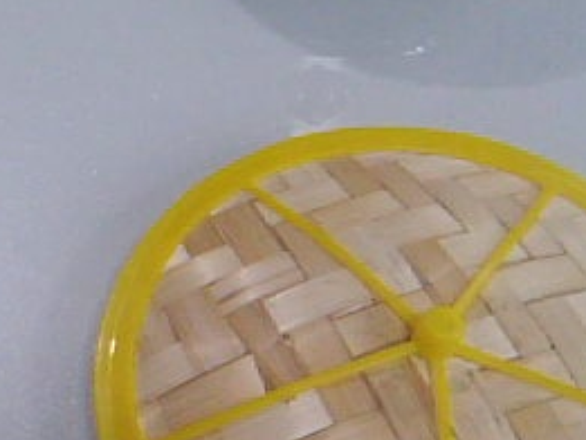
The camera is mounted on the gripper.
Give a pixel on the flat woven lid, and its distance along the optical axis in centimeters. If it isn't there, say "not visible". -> x=425, y=391, 35.4 cm
